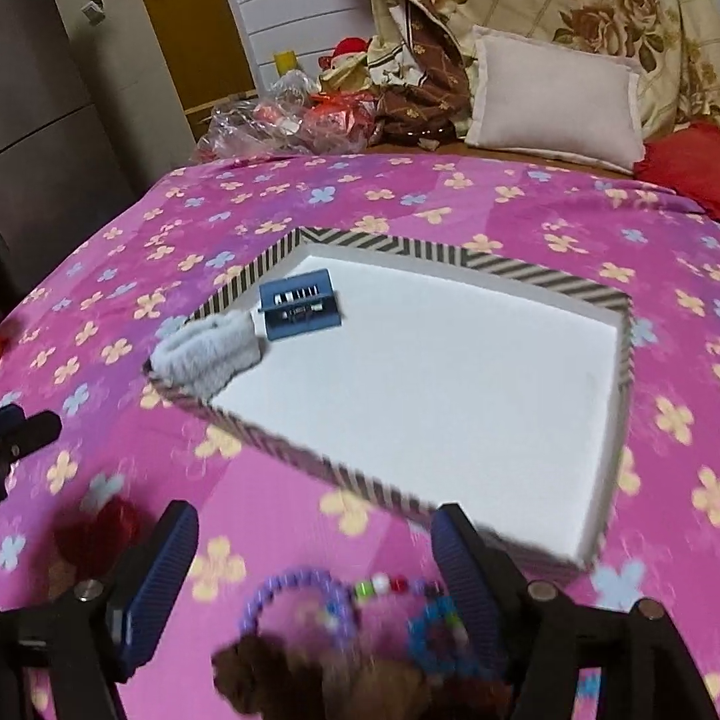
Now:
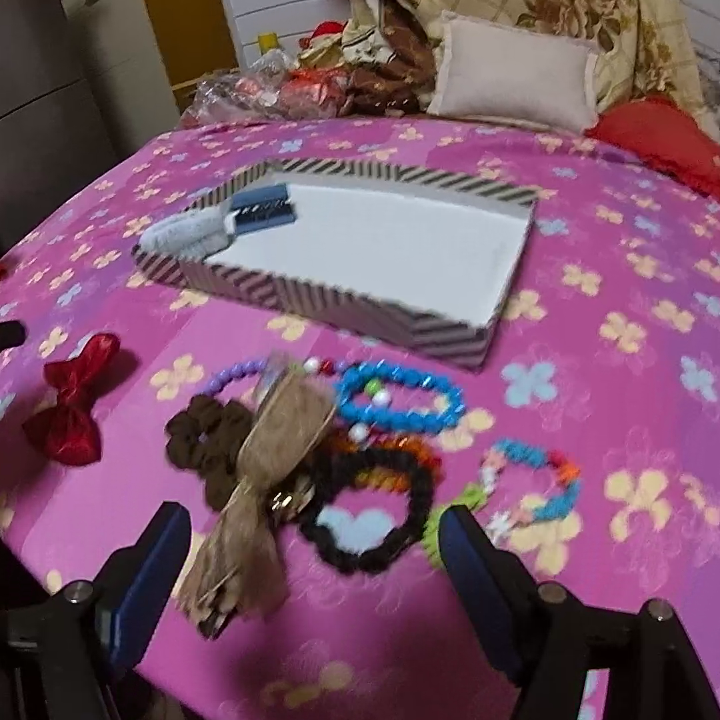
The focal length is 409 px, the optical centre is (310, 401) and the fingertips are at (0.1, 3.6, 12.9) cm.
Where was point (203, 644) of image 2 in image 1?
out of view
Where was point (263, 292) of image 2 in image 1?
[313, 466]
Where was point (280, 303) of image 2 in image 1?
[335, 479]
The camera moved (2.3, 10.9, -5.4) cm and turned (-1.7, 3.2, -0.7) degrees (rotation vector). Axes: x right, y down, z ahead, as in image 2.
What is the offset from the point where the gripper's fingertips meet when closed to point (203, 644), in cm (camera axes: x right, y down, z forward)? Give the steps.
Same point in image 1: out of view, so can't triangulate
Depth: about 16.0 cm
Right of the camera: about -5.0 cm
Down from the camera: about 11.2 cm
Offset = (right, down, depth) - fingertips = (-5.0, 11.2, 16.0) - (0.1, 3.6, 12.9) = (-5.1, 7.6, 3.1) cm
Between the fingers? no
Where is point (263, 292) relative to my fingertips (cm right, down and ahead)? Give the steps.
Same point in image 1: (313, 466)
Lens distortion: small
Corrected for the turn = (313, 466) rotated by (1.7, -3.2, 0.7) degrees = (289, 454)
Disparity in y = 454 - 292 = 162 px
Pixels from centre = 454 - 401 = 53 px
Depth = (focal length * move down - pixels from centre * move ahead) / disparity = (409 * 10.9 - 53 * (-5.4)) / 162 = (4458.1 - (-286.2)) / 162 = 4744.3 / 162 = 29.3 cm
Right of the camera: about -3.5 cm
Down from the camera: about -8.1 cm
Offset = (right, down, depth) - fingertips = (-3.5, -8.1, 29.3) - (0.1, 3.6, 12.9) = (-3.6, -11.7, 16.4) cm
Between the fingers? no
